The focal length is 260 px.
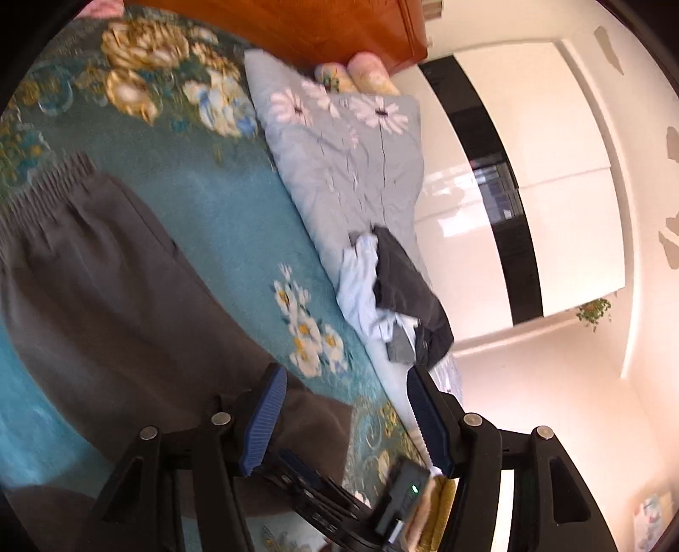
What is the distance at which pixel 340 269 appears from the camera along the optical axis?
20.81 inches

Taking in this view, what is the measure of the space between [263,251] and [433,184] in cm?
163.8

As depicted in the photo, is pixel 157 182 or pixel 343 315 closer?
pixel 157 182

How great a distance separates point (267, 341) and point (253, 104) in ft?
1.608

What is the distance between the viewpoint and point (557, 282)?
161.2 cm

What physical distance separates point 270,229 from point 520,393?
3034 mm

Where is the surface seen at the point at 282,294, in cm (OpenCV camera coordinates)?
(-9.5, -0.5, 40.1)

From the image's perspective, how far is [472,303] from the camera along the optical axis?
1970 mm

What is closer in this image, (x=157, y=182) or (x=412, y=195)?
(x=157, y=182)

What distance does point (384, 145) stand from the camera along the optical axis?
2.699 ft

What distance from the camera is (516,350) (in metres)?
2.501

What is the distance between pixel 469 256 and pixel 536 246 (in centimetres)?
57.7

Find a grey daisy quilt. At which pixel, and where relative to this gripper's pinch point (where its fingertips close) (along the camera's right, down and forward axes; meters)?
(348, 161), offset (0.013, -0.398, 0.505)

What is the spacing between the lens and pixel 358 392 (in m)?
0.515

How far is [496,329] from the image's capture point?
2001 mm

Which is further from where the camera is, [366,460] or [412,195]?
[412,195]

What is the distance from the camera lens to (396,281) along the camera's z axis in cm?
58.2

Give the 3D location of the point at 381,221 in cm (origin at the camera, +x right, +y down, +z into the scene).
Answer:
(12.0, -24.2, 80.3)

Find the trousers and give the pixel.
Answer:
(105, 276)
